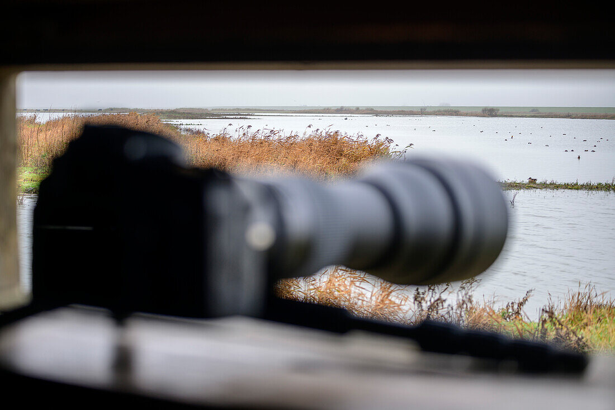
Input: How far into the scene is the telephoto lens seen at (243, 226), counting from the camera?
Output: 64.9 cm
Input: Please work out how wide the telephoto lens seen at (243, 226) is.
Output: 10.5 cm
